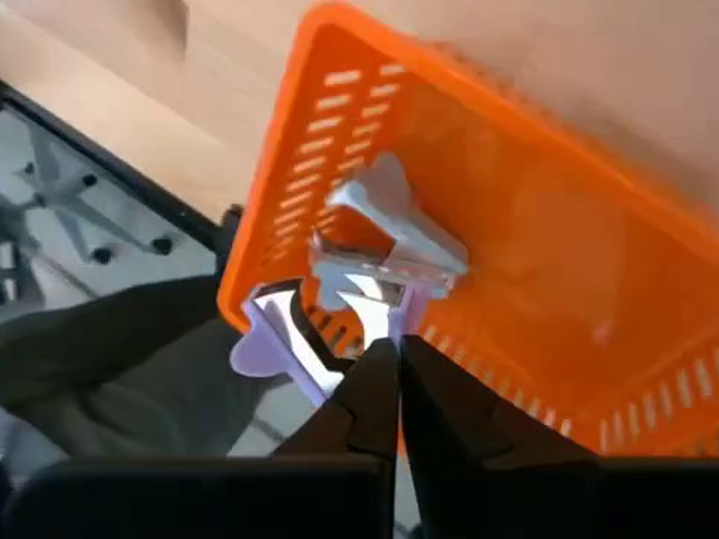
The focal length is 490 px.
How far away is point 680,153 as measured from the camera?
137mm

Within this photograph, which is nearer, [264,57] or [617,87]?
[617,87]

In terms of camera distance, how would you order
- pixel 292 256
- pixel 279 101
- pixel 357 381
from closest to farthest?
pixel 357 381
pixel 279 101
pixel 292 256

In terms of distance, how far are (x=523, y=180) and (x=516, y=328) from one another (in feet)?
0.197

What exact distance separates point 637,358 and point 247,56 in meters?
0.179

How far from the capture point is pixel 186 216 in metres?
0.244

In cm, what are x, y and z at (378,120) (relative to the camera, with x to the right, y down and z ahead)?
(0.6, -4.6, 15.1)

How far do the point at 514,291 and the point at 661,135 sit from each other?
0.226 ft

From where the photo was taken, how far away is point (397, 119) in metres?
0.161

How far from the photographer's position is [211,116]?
0.204 m

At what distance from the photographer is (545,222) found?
0.163 metres

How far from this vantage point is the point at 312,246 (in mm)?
173

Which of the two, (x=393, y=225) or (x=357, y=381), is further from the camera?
(x=393, y=225)

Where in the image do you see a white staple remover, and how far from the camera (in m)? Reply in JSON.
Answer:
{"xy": [415, 234], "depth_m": 0.163}

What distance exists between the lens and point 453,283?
0.590 ft

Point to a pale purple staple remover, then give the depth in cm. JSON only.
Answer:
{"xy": [274, 343], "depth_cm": 12.8}

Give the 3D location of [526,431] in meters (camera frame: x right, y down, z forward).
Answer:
(0.022, 0.021, 0.064)

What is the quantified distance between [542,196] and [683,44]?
5.4cm

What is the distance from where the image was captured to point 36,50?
0.230 m
